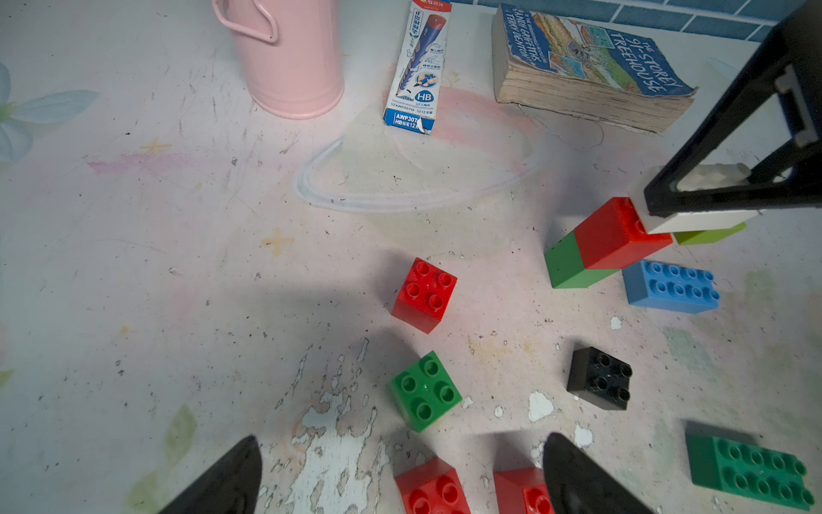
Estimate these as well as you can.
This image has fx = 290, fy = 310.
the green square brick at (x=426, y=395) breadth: 3 centimetres
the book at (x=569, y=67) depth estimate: 30 centimetres
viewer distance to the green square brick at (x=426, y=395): 17 centimetres
